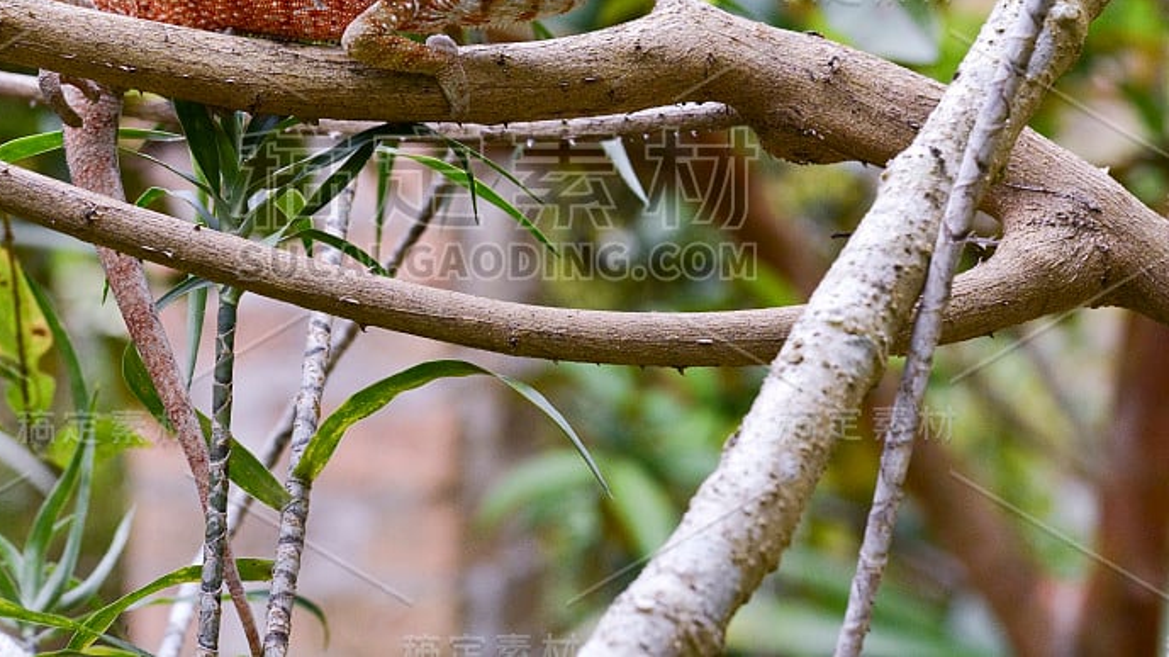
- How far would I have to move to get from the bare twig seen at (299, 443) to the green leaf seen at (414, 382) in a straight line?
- 5.7 cm
